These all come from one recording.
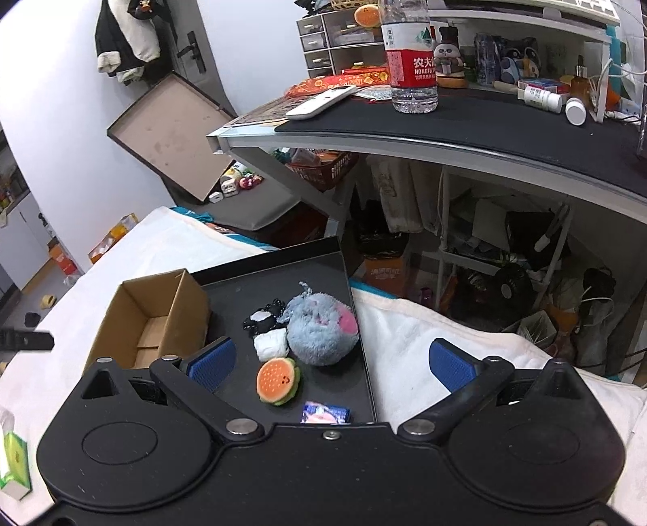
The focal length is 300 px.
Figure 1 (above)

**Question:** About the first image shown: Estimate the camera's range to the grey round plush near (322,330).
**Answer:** 324mm

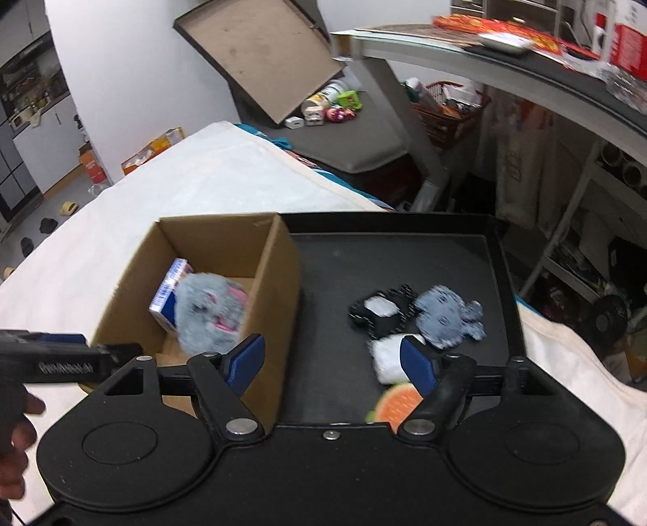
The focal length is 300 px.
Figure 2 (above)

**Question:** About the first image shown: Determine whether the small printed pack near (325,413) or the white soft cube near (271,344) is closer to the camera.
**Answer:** The small printed pack

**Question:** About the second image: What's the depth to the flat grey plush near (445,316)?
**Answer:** 269mm

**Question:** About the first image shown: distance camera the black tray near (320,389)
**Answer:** 346mm

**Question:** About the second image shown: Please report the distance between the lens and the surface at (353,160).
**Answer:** 541mm

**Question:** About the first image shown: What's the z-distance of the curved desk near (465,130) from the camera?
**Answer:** 283mm

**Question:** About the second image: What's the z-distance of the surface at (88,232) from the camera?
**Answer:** 487mm

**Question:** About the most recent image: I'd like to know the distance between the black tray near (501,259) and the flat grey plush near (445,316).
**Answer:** 96mm

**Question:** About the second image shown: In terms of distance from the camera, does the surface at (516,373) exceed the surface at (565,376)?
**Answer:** No

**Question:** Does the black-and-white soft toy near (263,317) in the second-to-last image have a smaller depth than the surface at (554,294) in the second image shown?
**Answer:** Yes

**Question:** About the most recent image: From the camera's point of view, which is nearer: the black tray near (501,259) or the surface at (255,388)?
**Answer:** The surface at (255,388)

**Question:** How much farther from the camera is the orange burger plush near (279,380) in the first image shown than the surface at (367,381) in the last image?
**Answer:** 73mm

